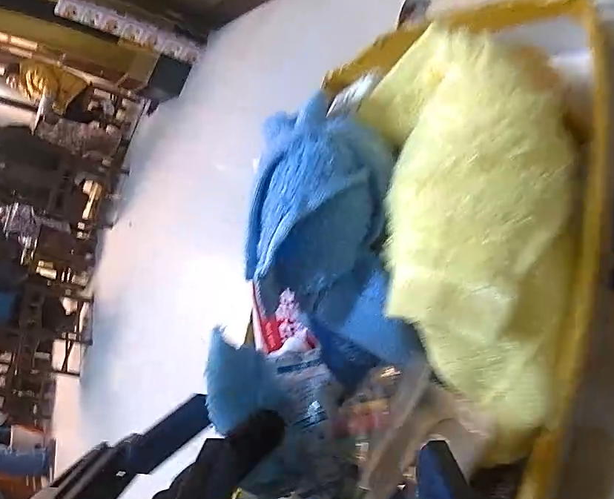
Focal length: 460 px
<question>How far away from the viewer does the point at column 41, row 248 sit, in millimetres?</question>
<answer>2824 millimetres</answer>
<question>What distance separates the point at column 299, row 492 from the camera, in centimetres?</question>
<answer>19.5 centimetres</answer>
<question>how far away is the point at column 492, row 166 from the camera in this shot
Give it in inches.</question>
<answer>4.8 inches</answer>
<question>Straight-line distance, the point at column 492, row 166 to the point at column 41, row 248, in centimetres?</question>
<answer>330.1 centimetres</answer>
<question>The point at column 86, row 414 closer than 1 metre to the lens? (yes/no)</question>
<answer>no</answer>
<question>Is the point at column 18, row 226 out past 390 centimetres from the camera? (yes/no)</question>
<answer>no</answer>
